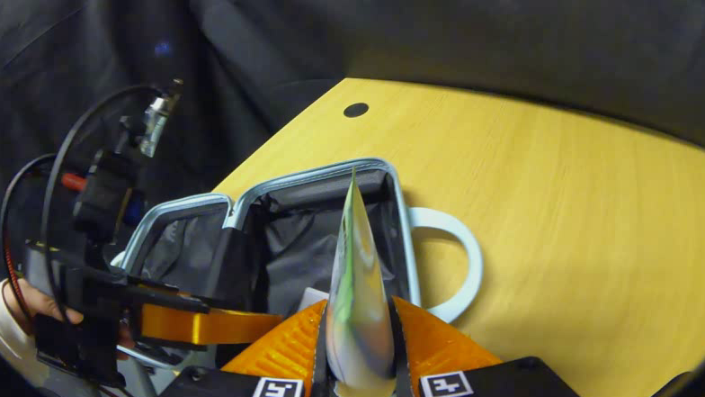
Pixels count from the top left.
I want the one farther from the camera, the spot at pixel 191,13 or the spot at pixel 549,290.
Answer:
spot at pixel 191,13
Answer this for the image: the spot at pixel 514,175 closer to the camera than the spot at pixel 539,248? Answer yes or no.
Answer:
no
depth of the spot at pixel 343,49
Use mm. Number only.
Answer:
587
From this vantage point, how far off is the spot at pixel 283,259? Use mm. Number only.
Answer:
380
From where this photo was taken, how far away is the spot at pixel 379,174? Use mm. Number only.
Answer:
376
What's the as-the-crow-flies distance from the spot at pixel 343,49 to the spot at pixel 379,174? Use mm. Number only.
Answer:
418
